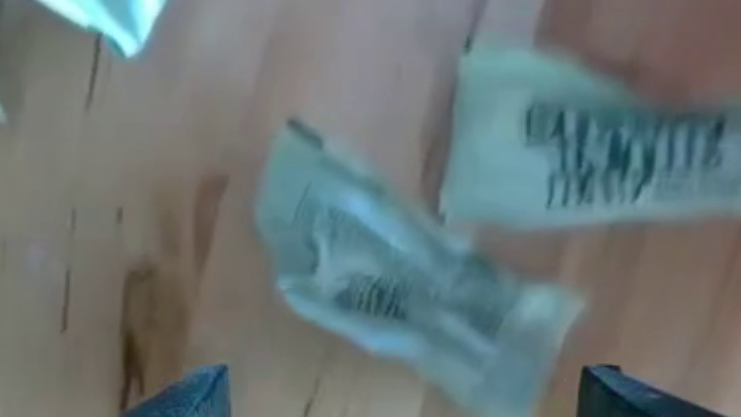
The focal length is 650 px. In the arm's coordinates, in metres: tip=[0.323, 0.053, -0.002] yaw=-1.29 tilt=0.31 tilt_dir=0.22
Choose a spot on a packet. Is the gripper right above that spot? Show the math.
Packet: at (384, 278)
Spot straight below the gripper: (411, 380)
Error right in the picture ≈ -0.005 m
Error up in the picture ≈ 0.018 m
Picture right, in the arm's axes = (cos(yaw), sin(yaw)) = (cos(-1.29), sin(-1.29)) = (0.277, -0.961)
Picture up, in the arm's axes = (-sin(yaw), cos(yaw)) = (0.961, 0.277)
Move = error right × picture right + error up × picture up = -0.005 × (0.277, -0.961) + 0.018 × (0.961, 0.277) = (0.016, 0.010) m
Target = tip + move = (0.323, 0.053) + (0.016, 0.010) = (0.339, 0.063) m
Distance to move = √(0.016² + 0.010²) = 0.019 m
Lined up (within 0.02 m)? 0.019 < 0.02, so yes
